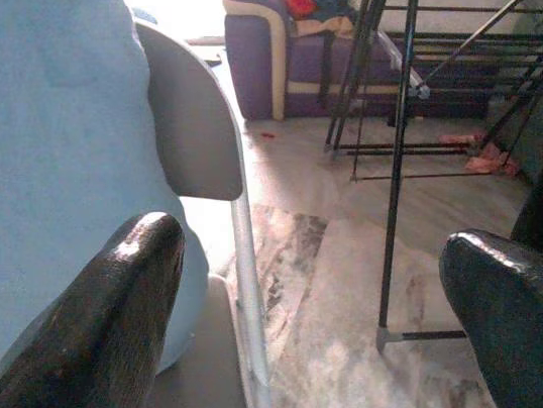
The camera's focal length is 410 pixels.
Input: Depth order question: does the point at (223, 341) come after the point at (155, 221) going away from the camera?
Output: yes
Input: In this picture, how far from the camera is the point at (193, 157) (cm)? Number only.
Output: 43
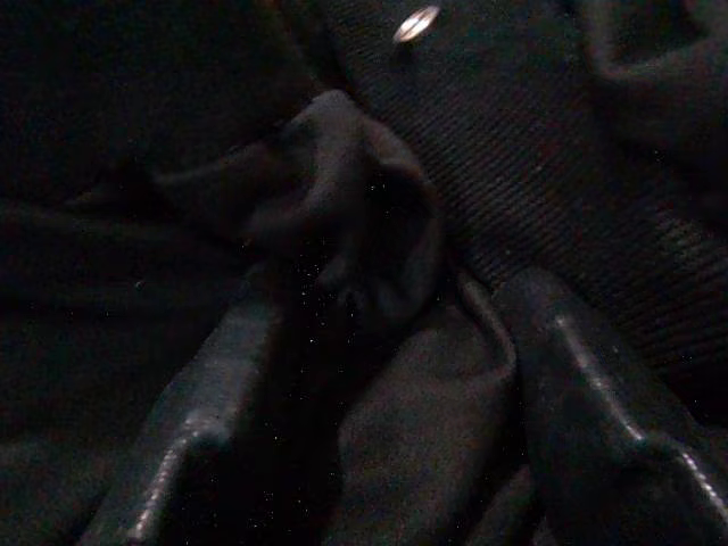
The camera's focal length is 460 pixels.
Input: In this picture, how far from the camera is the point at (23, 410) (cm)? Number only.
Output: 8
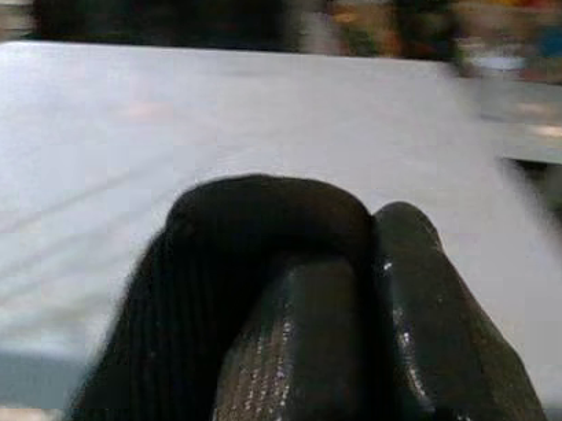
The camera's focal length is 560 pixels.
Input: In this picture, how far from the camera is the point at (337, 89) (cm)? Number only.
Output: 80
